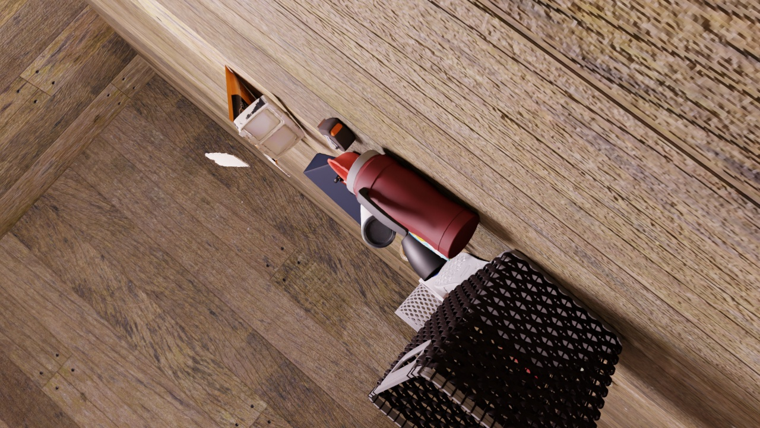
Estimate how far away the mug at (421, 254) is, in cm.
121.5
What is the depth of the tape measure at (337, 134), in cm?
92.7
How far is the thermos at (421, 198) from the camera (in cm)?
81.7
